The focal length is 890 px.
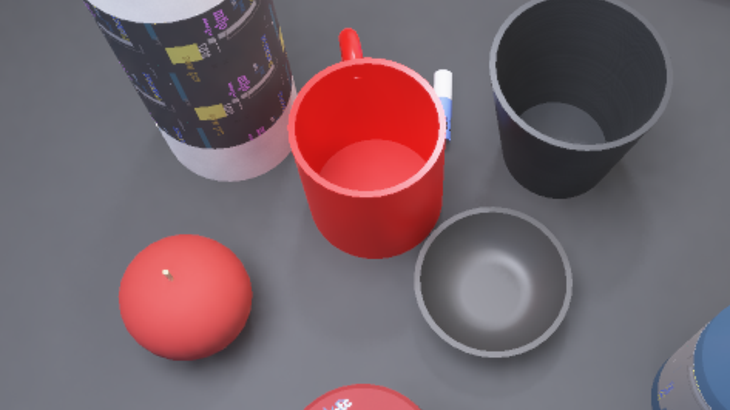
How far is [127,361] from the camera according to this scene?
469mm

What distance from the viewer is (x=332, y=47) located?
1.763 ft

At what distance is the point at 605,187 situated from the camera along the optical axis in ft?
1.61

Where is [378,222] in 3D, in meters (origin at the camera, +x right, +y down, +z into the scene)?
(0.007, 0.009, 0.435)

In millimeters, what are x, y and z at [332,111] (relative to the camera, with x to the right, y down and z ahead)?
(-16, -48, 465)

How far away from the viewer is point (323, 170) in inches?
19.73

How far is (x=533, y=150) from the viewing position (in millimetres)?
428

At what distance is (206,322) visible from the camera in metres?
0.42

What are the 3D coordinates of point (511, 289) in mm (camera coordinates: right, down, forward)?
(78, 45, 467)

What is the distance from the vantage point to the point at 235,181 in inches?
19.92

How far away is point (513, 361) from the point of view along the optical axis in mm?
456

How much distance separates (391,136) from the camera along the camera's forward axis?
50.0cm
